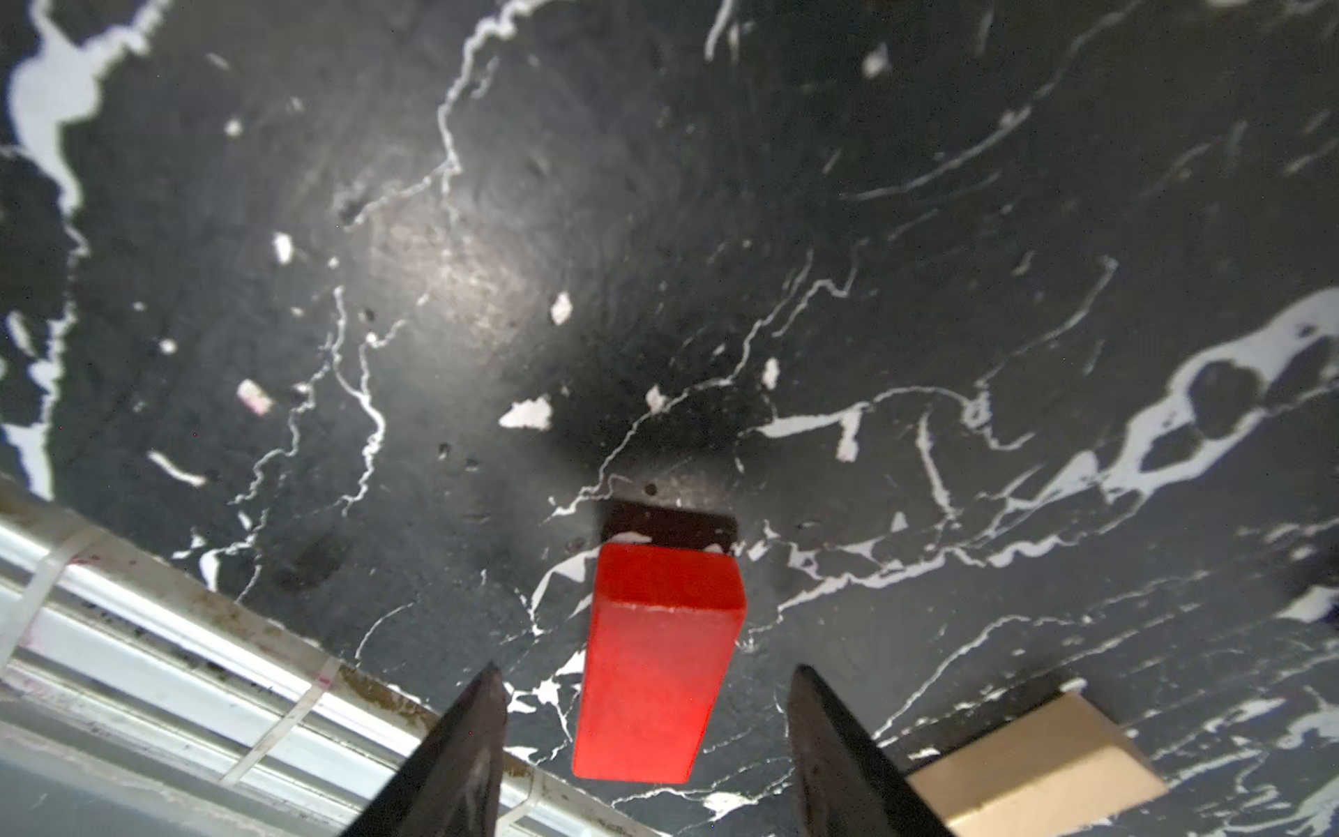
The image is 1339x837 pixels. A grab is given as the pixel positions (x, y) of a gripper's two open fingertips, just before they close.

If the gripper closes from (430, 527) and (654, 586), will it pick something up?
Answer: No

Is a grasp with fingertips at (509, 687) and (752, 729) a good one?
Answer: Yes

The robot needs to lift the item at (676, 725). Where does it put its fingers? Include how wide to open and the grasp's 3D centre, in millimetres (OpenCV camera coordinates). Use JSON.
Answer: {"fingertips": [[538, 641], [755, 667]], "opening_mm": 52, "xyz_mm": [0, 51, 112]}

